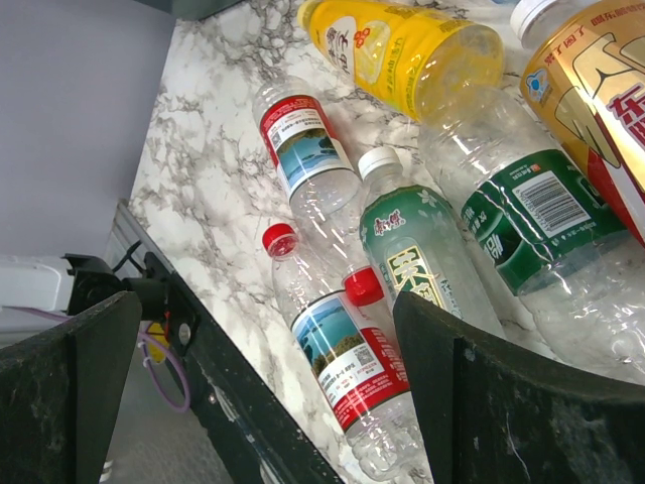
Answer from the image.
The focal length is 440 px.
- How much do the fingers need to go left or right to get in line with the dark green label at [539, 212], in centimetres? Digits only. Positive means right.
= +13.5
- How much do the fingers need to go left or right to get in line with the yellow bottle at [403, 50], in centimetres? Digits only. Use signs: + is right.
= +8.5
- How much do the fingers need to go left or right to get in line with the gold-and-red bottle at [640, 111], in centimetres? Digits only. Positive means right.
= +16.0
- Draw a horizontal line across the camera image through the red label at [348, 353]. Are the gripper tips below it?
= no
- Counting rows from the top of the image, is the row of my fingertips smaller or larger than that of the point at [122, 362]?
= smaller
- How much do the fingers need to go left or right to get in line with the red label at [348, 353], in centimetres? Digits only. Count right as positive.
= +5.3
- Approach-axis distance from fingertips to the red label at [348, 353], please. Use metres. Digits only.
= 0.058
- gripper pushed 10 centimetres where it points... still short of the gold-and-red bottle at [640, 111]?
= no
